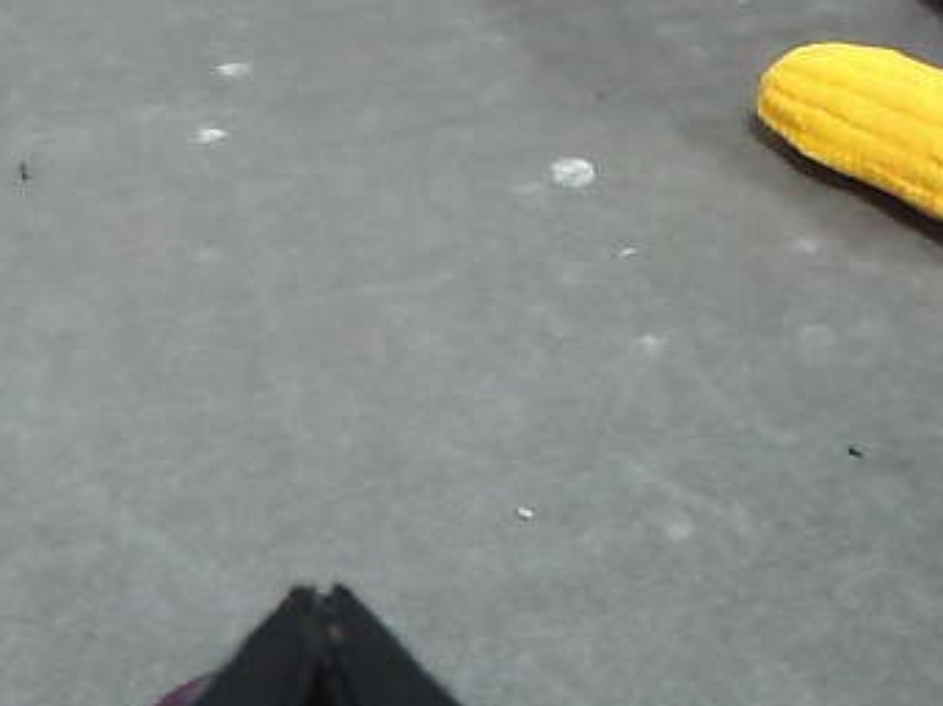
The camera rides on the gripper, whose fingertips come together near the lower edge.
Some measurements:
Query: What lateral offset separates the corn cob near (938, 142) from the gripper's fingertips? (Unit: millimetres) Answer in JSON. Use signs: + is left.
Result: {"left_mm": -187}
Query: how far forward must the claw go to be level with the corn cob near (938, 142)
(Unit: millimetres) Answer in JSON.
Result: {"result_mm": 277}
